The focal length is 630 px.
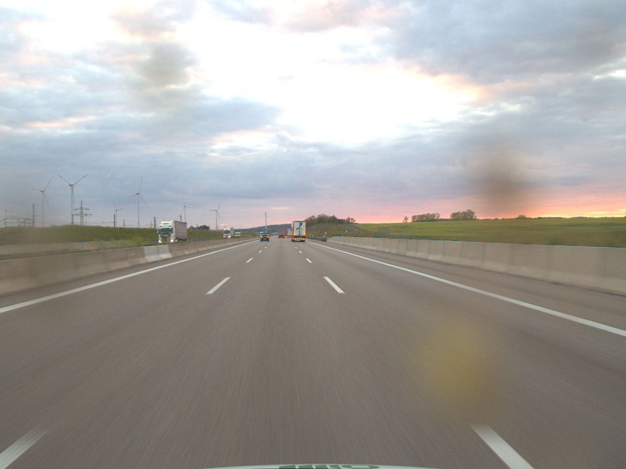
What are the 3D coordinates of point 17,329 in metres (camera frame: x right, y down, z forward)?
(-4.87, 1.49, 10.27)

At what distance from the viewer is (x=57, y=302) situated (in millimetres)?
14445

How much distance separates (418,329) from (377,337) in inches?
42.9

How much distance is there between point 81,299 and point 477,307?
9179mm

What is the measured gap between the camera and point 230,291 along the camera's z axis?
56.9 feet

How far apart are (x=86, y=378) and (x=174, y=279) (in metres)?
15.3

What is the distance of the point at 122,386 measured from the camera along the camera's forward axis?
252 inches

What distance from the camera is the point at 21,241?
72.2m

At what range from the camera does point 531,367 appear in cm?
756

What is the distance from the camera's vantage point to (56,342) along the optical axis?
898 centimetres

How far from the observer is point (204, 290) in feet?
56.6

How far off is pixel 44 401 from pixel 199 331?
425 centimetres

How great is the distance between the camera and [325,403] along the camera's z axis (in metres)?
5.88

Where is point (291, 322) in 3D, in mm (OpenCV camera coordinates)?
(-388, 1497, 11303)

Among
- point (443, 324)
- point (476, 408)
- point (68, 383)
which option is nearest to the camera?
point (476, 408)

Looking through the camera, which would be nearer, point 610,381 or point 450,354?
point 610,381

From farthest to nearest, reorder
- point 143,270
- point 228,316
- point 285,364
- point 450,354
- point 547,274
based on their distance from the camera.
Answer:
point 143,270 → point 547,274 → point 228,316 → point 450,354 → point 285,364

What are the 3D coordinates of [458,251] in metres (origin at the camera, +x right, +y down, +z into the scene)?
(7.53, 0.83, 32.94)

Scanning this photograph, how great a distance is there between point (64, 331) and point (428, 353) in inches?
226

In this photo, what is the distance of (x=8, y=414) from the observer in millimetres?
5385

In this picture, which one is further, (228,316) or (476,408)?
(228,316)

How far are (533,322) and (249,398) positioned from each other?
22.7 feet

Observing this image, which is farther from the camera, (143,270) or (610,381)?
(143,270)
